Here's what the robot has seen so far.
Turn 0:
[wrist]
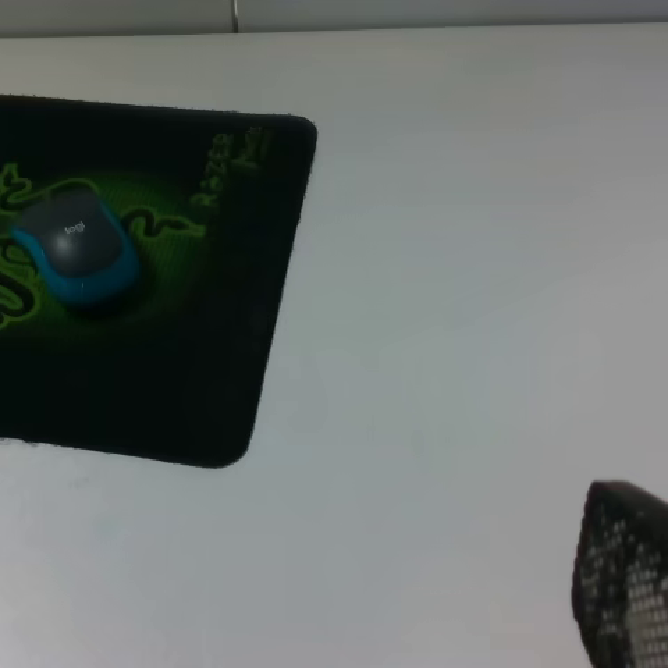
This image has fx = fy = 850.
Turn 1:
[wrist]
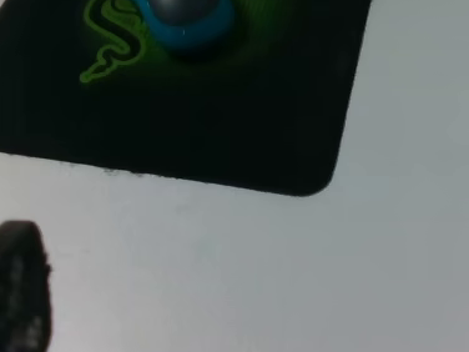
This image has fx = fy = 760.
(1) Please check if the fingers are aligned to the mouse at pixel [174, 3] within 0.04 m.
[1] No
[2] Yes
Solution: [1]
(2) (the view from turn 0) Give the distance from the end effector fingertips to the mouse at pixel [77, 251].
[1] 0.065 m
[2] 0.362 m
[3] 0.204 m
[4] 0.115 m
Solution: [2]
